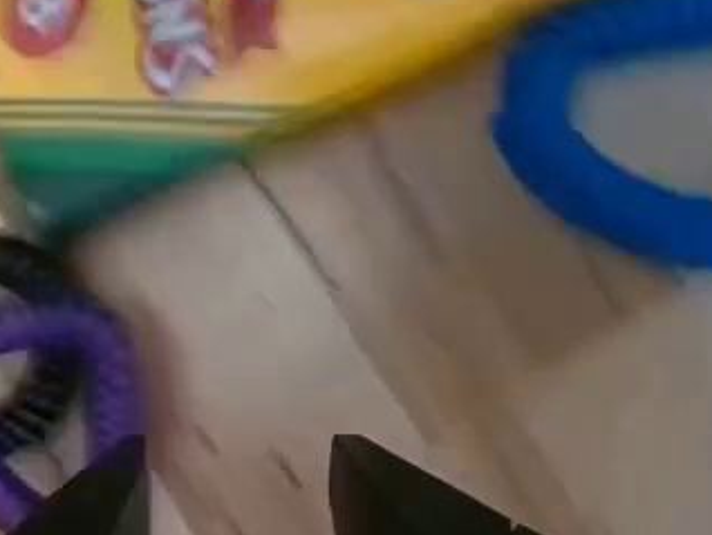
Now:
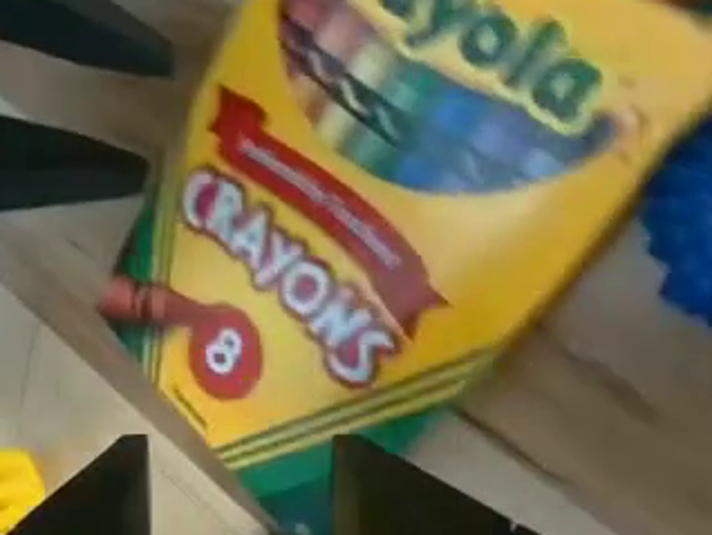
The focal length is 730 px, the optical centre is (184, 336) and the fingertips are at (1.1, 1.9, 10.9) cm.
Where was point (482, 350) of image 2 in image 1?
[287, 107]
